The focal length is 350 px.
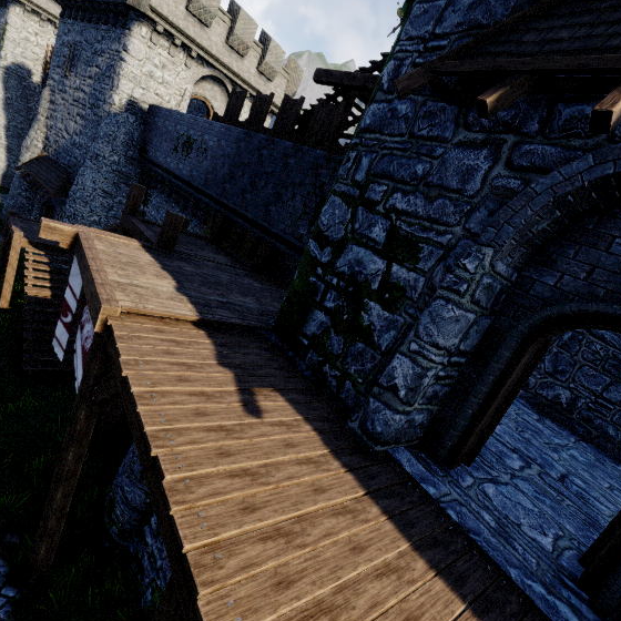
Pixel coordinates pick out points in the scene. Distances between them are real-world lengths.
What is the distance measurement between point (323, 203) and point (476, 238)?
5839 mm

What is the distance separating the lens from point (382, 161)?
5.64 m

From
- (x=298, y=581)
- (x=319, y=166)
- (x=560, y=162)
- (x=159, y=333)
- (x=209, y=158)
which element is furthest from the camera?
(x=209, y=158)

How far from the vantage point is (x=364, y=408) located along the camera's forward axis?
4905 millimetres

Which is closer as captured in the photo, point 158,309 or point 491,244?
point 491,244

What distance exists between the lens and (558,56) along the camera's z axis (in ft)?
11.0

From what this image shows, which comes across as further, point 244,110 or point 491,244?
point 244,110

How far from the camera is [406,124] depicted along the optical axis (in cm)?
538

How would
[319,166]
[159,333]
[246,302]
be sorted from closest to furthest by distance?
[159,333]
[246,302]
[319,166]

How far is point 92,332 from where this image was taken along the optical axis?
7278 mm

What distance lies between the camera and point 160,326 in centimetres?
548

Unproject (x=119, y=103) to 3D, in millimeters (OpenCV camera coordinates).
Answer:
(-9756, -10534, 18418)

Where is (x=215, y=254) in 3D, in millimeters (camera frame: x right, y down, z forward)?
(-3029, -1782, 11406)

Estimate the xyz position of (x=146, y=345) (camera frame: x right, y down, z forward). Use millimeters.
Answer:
(-2216, 475, 4832)

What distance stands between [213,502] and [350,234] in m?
4.35

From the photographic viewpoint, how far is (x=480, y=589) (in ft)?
10.8

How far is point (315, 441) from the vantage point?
4.39 meters

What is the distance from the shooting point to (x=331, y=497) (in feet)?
11.9

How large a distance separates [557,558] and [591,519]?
1.93m

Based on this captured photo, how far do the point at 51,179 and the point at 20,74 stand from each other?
670 inches

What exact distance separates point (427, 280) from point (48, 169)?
25.4 m

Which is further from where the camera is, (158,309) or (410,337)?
(158,309)

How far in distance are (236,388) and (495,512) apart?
3.70 m
